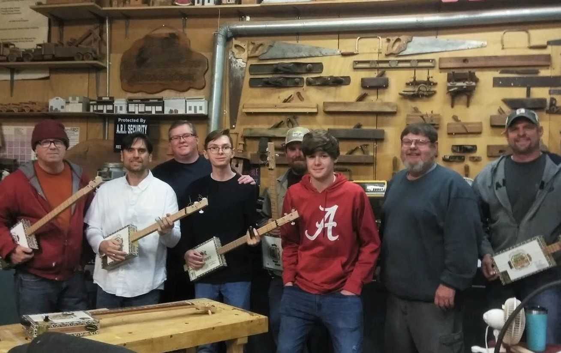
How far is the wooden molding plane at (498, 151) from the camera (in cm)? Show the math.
Edges: (486, 151), (510, 151)
Physical size ~ 19.3 cm
Apparent size = 510 - 486 = 24 px
Focal length ~ 490 px
Depth = focal length * physical size / apparent size = 490 * 19.3 / 24 = 394.0 cm
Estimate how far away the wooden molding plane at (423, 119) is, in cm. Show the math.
Edges: (406, 117), (440, 122)
Physical size ~ 29.0 cm
Apparent size = sqrt((440 - 406)**2 + (122 - 117)**2) = 34 px
Depth = focal length * physical size / apparent size = 490 * 29.0 / 34 = 417.9 cm
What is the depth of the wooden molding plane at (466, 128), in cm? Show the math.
Edges: (446, 128), (482, 128)
Physical size ~ 29.9 cm
Apparent size = 482 - 446 = 36 px
Depth = focal length * physical size / apparent size = 490 * 29.9 / 36 = 407.0 cm
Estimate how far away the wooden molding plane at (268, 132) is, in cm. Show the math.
Edges: (242, 133), (286, 132)
Physical size ~ 39.0 cm
Apparent size = sqrt((286 - 242)**2 + (133 - 132)**2) = 44 px
Depth = focal length * physical size / apparent size = 490 * 39.0 / 44 = 434.3 cm
